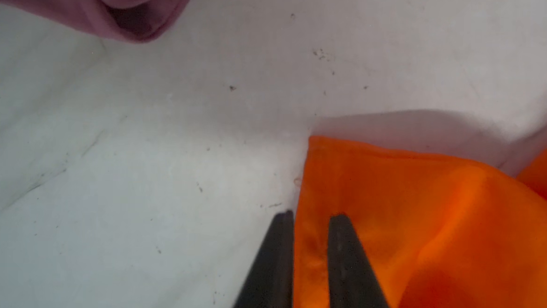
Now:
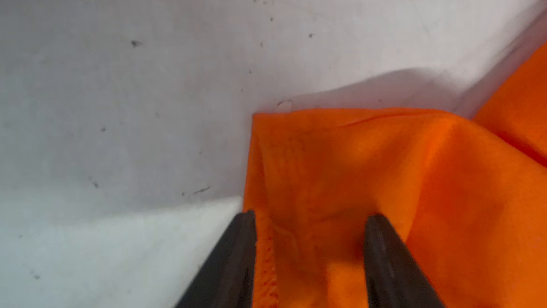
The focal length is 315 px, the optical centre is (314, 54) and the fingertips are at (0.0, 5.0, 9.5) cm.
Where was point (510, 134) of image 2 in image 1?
out of view
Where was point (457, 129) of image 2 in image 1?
[490, 180]
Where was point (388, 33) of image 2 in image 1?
[435, 88]
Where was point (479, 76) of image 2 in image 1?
[530, 132]
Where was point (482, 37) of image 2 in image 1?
[532, 95]
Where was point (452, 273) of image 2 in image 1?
out of view
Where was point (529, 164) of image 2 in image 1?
out of view
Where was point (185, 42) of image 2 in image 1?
[267, 88]
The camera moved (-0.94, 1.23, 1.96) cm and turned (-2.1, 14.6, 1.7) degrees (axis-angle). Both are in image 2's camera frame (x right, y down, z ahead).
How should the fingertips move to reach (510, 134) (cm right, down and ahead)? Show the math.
In image 1: out of view, so can't triangulate
Depth: about 9.7 cm
Right of the camera: about 6.1 cm
Down from the camera: about 2.3 cm
From the fingertips = (right, down, depth) - fingertips = (6.1, 2.3, 9.7) - (0.0, 5.0, 9.5) = (6.1, -2.7, 0.2) cm
Would the fingertips close on that exact spot? no
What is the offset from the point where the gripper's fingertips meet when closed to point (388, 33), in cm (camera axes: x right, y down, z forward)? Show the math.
In image 1: (435, 88)
Lens distortion: small, but non-square pixels can throw off triangulation
Depth: about 9.8 cm
Right of the camera = (x - centre x) * depth / focal length = (388 - 314) * 9.8 / 315 = 2.3 cm
Down from the camera = (y - centre y) * depth / focal length = (33 - 54) * 9.8 / 315 = -0.7 cm
From the fingertips = (right, down, depth) - fingertips = (2.3, -0.7, 9.8) - (0.0, 5.0, 9.5) = (2.3, -5.7, 0.3) cm
Would the fingertips close on that exact spot? no
